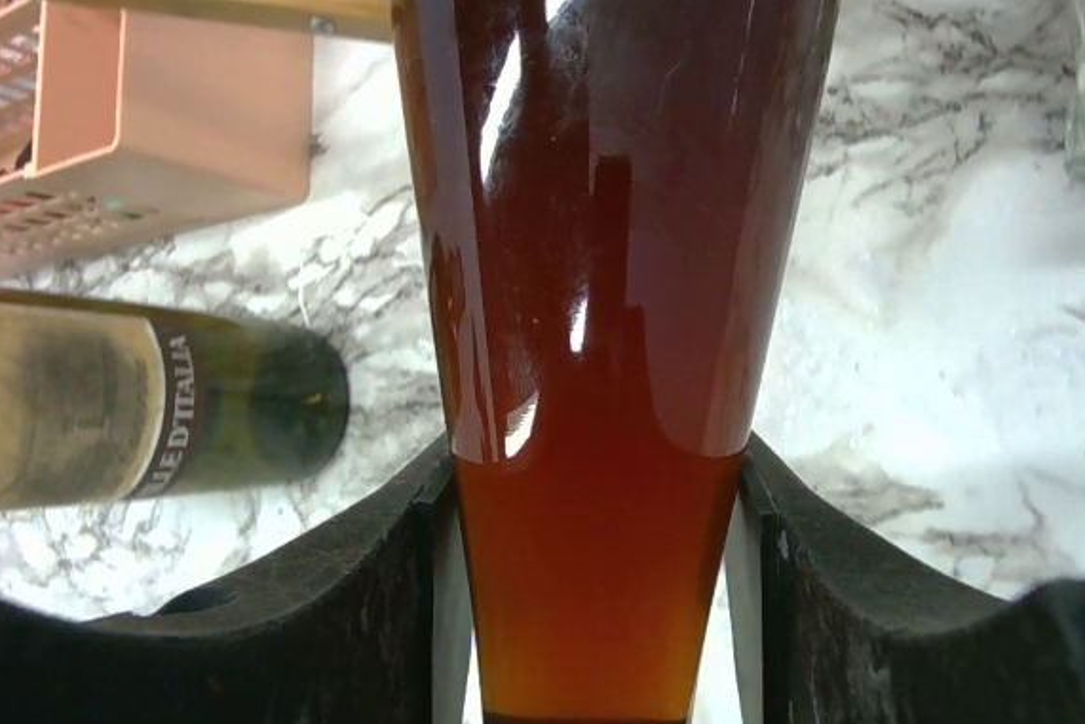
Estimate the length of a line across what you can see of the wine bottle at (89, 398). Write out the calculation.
Real size: about 6.9 cm
Edge pixels: (89, 299), (89, 502)
Size in pixels = 502 - 299 = 203 px
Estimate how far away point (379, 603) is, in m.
0.081
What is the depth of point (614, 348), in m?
0.107
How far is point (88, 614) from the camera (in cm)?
45.2
